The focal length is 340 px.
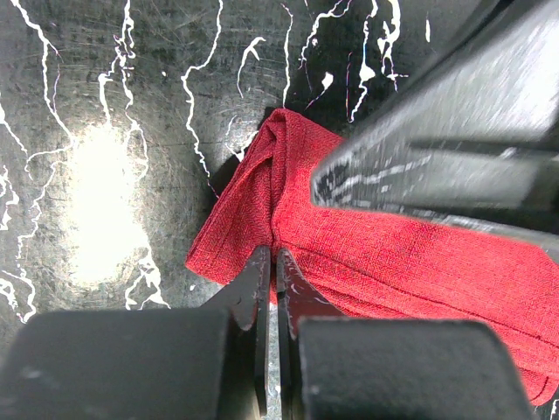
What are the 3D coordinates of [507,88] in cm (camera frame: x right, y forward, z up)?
(5.6, 8.4, 3.1)

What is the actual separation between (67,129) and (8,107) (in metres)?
0.022

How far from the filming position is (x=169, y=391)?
2.9cm

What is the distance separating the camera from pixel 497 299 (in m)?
0.198

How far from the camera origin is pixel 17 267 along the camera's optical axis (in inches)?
5.92

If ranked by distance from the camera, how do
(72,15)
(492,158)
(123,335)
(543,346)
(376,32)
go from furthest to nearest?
(543,346), (376,32), (72,15), (492,158), (123,335)

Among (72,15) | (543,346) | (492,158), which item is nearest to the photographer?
(492,158)

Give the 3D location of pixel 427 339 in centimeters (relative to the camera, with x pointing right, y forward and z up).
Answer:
(1.4, 3.3, -1.2)

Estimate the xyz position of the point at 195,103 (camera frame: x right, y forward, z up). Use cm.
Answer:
(-3.8, 15.3, 4.9)

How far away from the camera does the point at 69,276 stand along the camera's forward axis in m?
0.157

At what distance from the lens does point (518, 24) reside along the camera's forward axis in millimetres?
76

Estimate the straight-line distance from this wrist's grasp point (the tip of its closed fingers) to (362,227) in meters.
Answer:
0.050

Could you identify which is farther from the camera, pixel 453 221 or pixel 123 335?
pixel 453 221

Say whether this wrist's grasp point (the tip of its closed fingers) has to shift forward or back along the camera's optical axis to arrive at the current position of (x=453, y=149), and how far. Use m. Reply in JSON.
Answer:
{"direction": "back", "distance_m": 0.056}

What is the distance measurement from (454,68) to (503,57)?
0.010 m

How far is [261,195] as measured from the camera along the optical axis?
0.501 feet

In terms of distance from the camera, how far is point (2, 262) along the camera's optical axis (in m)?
0.148

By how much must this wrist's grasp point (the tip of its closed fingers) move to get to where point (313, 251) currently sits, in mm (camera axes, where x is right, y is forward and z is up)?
(18, 18, 1)

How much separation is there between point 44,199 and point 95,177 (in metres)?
0.023

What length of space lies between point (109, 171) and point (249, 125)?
2.61 inches

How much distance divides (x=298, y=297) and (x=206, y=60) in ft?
0.373

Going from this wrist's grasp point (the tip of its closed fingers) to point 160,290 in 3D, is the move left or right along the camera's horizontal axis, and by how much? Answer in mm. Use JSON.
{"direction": "left", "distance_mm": 58}

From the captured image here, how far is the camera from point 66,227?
0.498 feet

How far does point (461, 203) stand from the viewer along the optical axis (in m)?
0.101

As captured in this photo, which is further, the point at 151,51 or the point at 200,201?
the point at 200,201

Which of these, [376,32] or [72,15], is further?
[376,32]

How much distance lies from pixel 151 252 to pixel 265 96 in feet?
0.302
